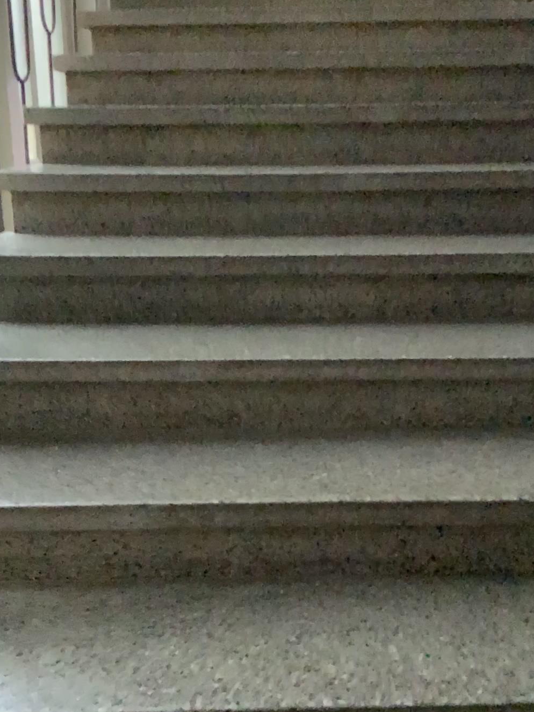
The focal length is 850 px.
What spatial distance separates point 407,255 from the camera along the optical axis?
1889 mm

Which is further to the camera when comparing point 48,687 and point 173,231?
point 173,231

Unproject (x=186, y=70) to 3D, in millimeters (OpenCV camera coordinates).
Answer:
(-256, -901, 2684)

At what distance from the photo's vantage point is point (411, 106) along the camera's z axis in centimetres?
251

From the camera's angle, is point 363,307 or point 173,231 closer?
point 363,307

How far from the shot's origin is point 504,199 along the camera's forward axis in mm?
2150

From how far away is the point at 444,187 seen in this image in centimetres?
217

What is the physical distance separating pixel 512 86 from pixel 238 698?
81.5 inches

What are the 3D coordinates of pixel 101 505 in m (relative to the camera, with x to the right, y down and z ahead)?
(-0.27, 0.24, 1.38)

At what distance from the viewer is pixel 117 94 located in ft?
8.60

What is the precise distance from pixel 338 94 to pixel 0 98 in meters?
0.99

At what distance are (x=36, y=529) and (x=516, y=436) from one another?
910 mm

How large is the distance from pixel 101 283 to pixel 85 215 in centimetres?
34

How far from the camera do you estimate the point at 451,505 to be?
139 cm

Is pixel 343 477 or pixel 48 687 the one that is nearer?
pixel 48 687

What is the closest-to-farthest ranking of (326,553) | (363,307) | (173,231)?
(326,553) < (363,307) < (173,231)

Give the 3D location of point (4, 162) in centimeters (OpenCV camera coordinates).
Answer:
(-68, -50, 221)

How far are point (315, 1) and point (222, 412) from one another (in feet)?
6.13

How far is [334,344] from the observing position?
168 cm

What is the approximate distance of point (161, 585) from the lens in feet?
4.72

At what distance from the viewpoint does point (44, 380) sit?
5.35 ft

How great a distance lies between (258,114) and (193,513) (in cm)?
148

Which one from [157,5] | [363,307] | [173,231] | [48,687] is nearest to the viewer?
[48,687]
